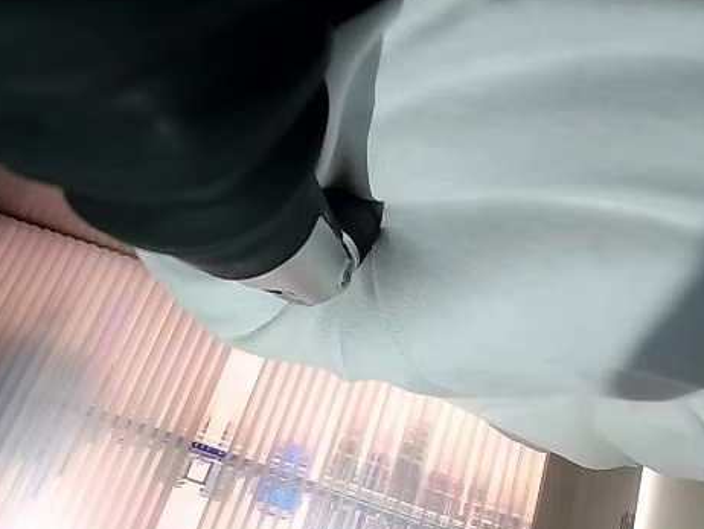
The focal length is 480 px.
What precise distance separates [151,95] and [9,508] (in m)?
1.811

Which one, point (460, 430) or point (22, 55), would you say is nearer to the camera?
point (22, 55)

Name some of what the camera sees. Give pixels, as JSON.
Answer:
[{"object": "duvet", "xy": [578, 221]}]

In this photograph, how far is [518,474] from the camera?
148.4cm

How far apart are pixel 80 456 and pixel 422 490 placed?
107.3cm

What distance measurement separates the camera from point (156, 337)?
5.110ft

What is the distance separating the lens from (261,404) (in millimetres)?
1512

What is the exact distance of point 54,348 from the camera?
153.9 cm

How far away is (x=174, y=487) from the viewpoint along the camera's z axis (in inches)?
56.84

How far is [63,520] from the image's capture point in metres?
1.411

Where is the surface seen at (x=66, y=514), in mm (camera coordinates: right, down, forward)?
(-869, 761, 1415)

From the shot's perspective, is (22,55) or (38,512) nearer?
(22,55)

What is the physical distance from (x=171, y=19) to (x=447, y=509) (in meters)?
1.609

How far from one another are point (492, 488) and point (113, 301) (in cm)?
137.0

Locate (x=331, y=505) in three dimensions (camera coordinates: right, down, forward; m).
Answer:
(-0.064, 0.752, 1.444)

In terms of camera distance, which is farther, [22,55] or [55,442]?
[55,442]

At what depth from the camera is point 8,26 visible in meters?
0.104

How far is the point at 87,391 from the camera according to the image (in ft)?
4.946
